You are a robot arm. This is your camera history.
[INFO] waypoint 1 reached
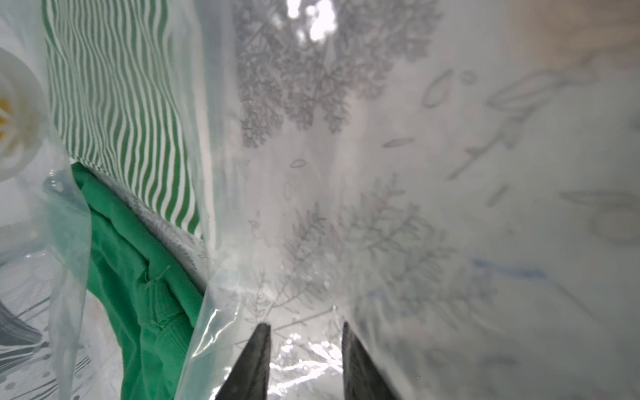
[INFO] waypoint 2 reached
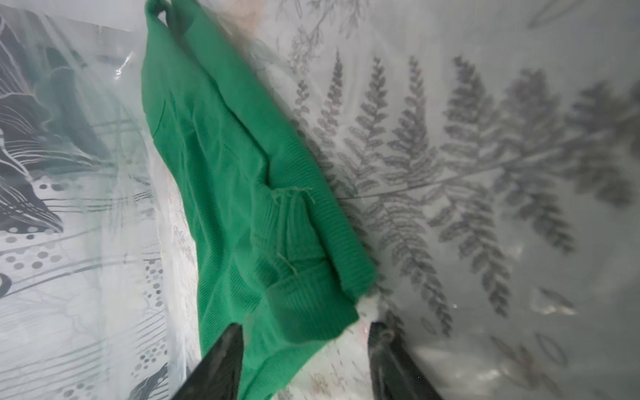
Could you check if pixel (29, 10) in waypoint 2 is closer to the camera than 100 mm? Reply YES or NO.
NO
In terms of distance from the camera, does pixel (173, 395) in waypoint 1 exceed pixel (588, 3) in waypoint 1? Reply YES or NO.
YES
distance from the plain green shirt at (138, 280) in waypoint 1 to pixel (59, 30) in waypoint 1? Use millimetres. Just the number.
203
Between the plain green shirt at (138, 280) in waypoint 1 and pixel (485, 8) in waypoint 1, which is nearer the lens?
pixel (485, 8) in waypoint 1
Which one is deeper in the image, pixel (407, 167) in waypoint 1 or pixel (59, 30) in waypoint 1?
pixel (59, 30) in waypoint 1
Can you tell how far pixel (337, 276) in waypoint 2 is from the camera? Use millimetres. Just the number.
97
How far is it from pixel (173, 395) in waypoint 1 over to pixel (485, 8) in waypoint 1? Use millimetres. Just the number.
245
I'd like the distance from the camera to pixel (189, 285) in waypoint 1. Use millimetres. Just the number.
168
